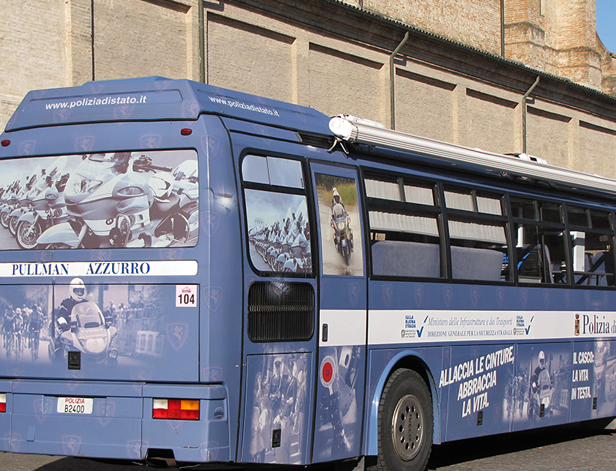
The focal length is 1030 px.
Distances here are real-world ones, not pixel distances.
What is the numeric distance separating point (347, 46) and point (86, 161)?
1951 centimetres

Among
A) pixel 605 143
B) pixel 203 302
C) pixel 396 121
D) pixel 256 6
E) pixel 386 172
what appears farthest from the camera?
pixel 605 143

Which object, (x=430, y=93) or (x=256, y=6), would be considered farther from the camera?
(x=430, y=93)

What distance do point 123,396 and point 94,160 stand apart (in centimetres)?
188

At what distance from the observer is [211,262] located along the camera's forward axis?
766cm

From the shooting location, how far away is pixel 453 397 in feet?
34.2

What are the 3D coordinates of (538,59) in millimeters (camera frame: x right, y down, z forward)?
(9129, -6969, 40817)

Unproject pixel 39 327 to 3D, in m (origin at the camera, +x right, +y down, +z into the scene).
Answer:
(-2.11, 0.73, 8.16)

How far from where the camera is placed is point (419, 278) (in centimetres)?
1004

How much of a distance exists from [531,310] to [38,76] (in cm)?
1071

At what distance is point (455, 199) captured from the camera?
10.7 metres

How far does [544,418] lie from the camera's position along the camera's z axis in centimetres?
1215

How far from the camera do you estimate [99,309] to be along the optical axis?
7958 mm

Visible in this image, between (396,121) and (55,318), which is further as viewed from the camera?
(396,121)

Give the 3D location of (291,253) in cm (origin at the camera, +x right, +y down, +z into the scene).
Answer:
(-13, 14, 840)

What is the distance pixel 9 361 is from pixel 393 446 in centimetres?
352

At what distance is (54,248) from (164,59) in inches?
530

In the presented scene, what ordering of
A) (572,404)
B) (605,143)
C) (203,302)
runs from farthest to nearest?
(605,143) > (572,404) > (203,302)

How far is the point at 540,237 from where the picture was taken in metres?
12.1

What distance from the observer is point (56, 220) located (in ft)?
27.0

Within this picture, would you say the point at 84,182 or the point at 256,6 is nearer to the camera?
the point at 84,182

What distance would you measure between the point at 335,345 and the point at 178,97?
97.8 inches

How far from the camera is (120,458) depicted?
7723 millimetres
